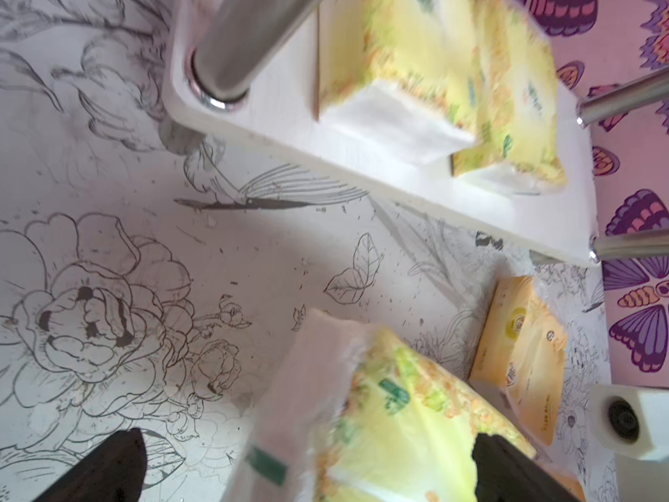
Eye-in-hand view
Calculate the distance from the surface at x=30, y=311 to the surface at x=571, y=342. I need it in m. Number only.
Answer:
0.59
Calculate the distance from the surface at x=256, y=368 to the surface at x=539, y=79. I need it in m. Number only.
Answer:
0.28
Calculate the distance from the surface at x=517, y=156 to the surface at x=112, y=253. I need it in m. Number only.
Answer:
0.25
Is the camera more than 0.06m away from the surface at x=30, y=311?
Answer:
yes
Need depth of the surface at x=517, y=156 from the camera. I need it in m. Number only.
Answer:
0.24
